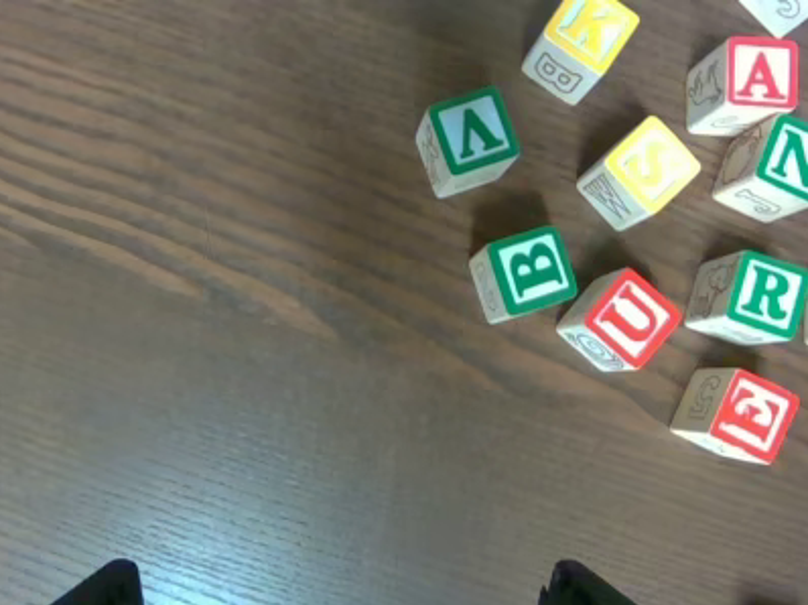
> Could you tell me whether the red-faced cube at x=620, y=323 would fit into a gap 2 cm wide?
no
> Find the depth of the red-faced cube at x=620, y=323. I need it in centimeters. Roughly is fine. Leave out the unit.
26
